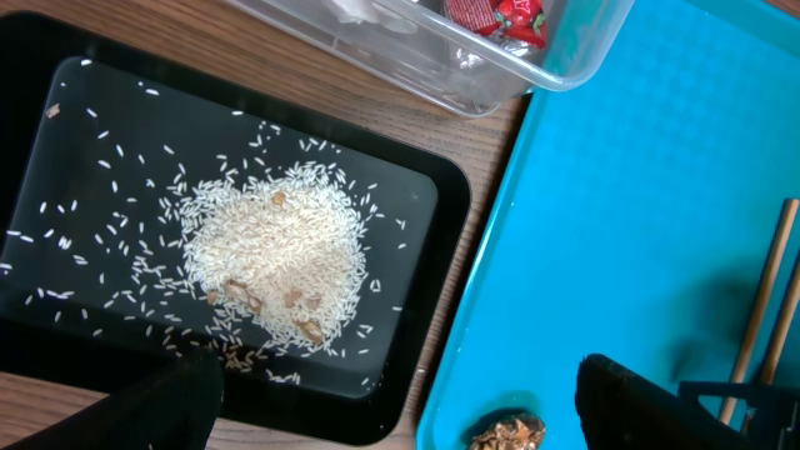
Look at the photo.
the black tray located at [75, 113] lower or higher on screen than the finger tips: higher
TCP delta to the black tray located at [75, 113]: left 19.6cm / up 2.7cm / forward 17.6cm
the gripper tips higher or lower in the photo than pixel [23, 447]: higher
